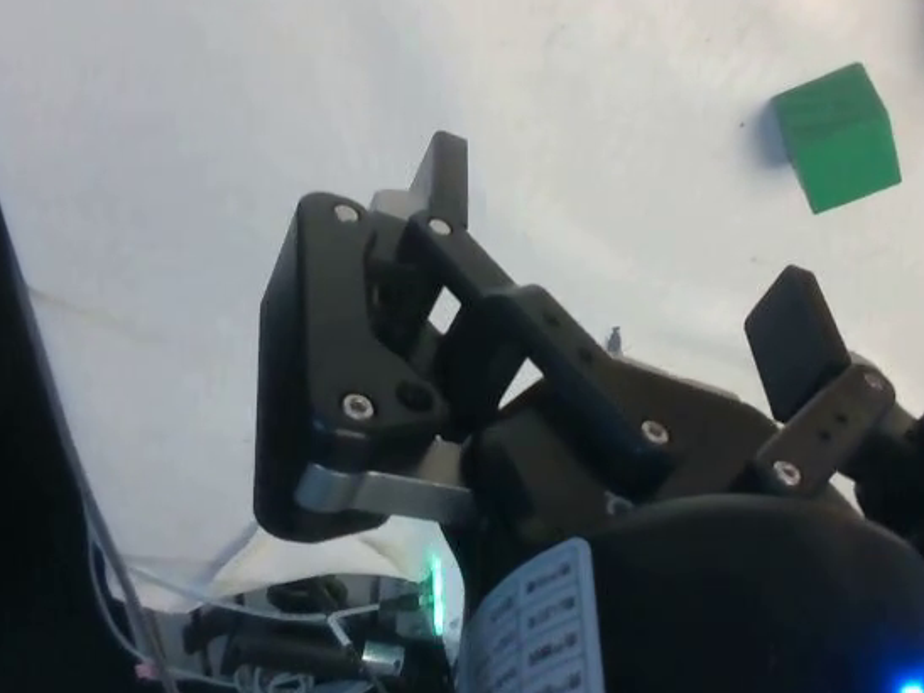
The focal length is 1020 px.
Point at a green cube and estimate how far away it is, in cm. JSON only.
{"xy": [837, 139], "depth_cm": 53.9}
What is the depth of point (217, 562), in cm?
87.2
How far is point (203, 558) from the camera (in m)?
0.870
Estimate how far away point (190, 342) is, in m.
0.686
